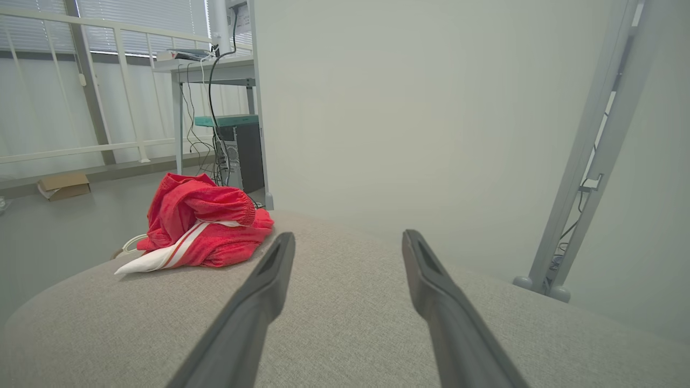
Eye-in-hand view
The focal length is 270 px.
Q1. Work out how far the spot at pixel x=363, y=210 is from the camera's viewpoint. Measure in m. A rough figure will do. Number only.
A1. 0.84

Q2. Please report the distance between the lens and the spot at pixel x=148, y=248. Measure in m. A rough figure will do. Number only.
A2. 0.41

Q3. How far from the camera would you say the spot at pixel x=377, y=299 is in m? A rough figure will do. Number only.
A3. 0.32

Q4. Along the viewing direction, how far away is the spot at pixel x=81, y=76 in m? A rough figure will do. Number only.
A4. 1.62

